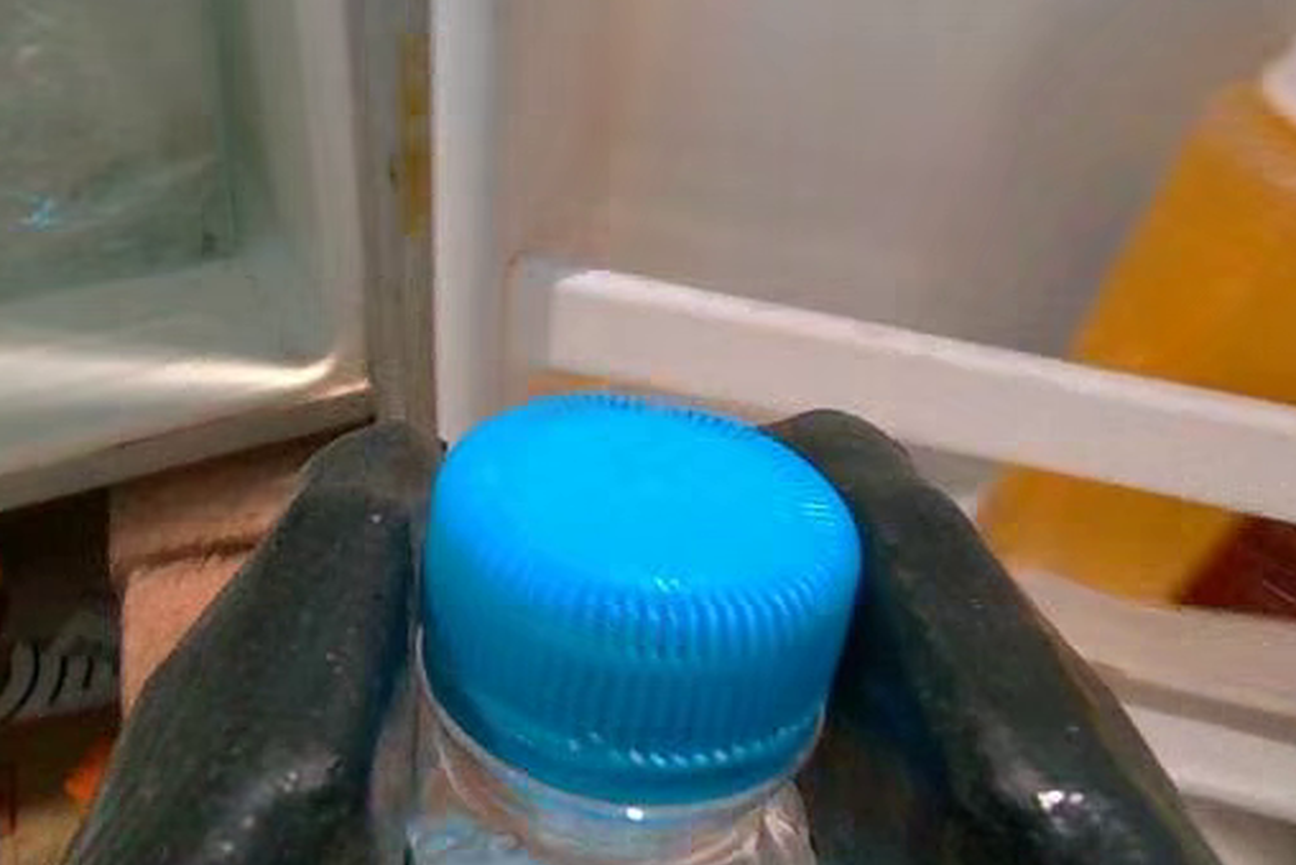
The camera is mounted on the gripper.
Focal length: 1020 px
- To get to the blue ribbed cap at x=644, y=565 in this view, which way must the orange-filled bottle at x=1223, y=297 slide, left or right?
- left
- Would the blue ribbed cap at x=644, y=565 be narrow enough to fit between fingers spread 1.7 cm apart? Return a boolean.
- false
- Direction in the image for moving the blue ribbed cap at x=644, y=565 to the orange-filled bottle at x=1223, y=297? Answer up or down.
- up
